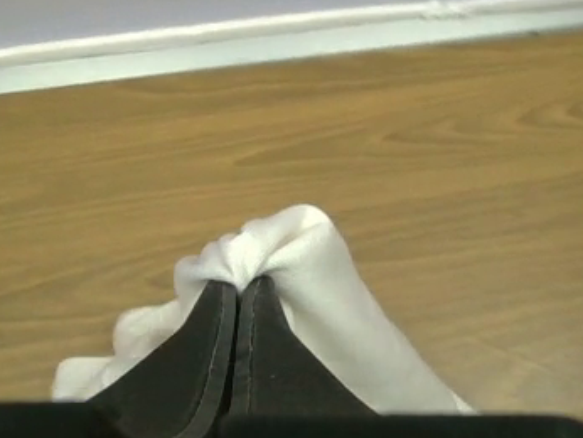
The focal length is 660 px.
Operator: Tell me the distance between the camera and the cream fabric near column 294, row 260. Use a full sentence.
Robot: Looking through the camera, the cream fabric near column 294, row 260 is about 14.6 cm away.
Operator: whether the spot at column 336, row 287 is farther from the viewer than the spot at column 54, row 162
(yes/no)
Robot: No
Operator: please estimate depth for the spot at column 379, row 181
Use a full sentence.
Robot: The depth of the spot at column 379, row 181 is 42.1 cm.
